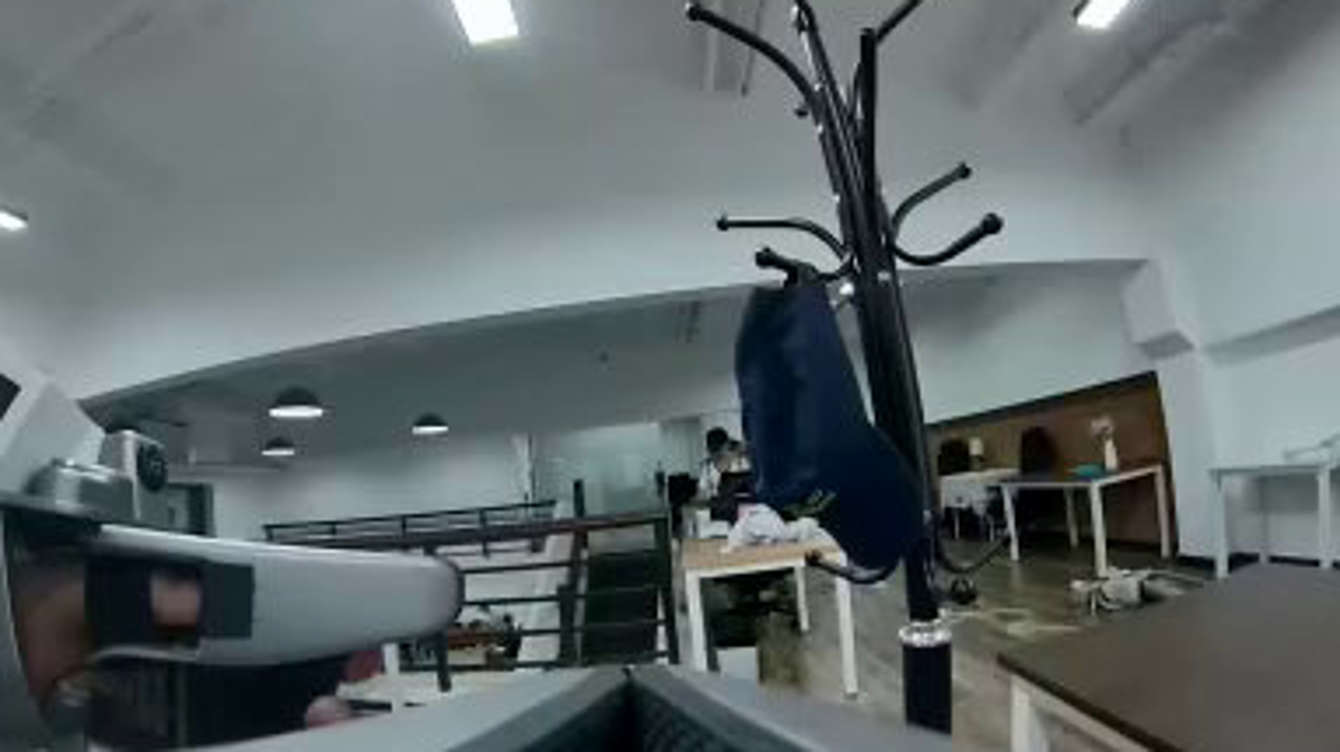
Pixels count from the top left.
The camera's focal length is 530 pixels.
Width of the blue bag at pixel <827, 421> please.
11.4 cm
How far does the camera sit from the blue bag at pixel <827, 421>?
44.7 cm
